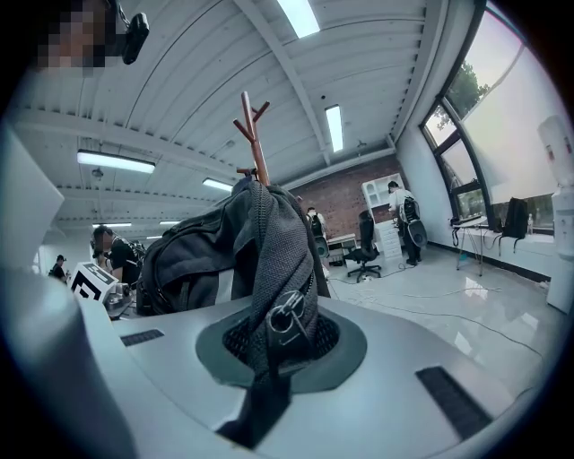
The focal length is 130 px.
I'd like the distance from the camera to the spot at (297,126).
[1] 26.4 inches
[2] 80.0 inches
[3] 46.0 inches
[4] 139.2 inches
[2] 80.0 inches
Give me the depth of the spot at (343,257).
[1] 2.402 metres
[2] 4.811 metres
[1] 2.402 metres
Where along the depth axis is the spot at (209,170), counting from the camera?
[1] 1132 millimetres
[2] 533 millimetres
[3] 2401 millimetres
[3] 2401 millimetres
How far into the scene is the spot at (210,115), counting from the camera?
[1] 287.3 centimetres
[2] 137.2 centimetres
[2] 137.2 centimetres
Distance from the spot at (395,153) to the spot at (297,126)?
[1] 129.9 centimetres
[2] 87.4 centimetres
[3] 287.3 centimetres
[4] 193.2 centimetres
[3] 287.3 centimetres
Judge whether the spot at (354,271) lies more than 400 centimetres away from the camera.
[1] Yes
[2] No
[2] No
